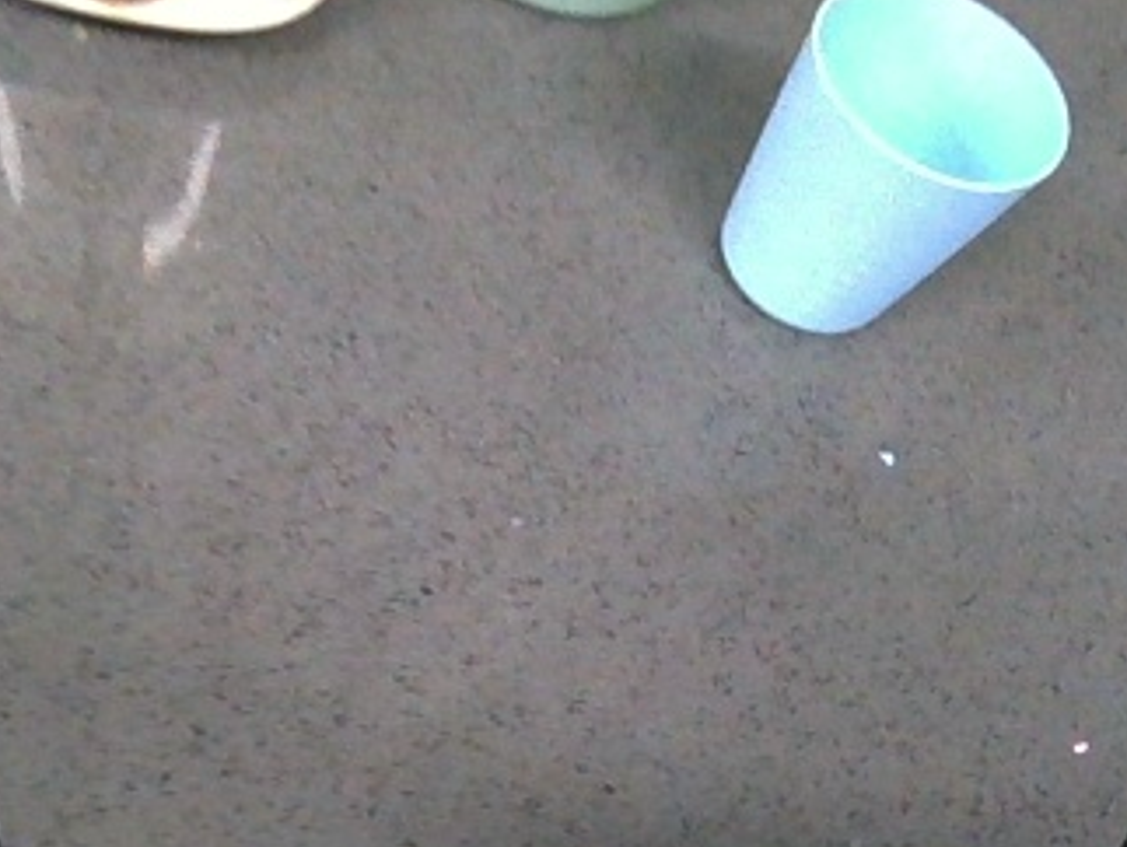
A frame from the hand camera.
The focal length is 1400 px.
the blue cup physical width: 6.9 cm
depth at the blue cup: 41.9 cm
